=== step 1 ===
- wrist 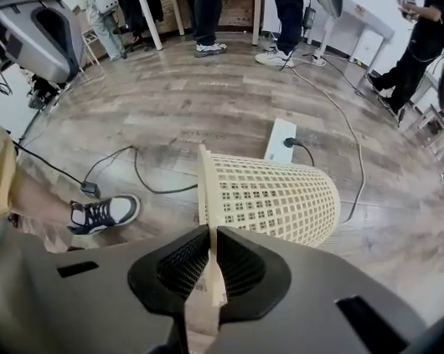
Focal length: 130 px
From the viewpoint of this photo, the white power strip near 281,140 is 16.6 inches away.
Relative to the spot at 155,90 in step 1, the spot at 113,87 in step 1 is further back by 3.8 inches.
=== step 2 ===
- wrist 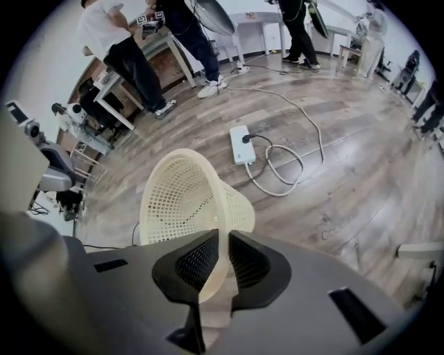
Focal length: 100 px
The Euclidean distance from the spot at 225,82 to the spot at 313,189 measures 48.7 inches.
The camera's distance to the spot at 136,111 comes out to 55.9 inches.
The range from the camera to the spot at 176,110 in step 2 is 35.7 inches.
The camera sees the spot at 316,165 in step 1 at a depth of 16.3 inches.
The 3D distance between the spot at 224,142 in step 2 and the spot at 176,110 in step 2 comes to 30.9 inches.
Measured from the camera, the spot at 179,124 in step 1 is 19.9 inches away.
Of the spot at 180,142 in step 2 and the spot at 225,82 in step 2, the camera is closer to the spot at 180,142 in step 2.
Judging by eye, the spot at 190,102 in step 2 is 34.7 inches from the camera.
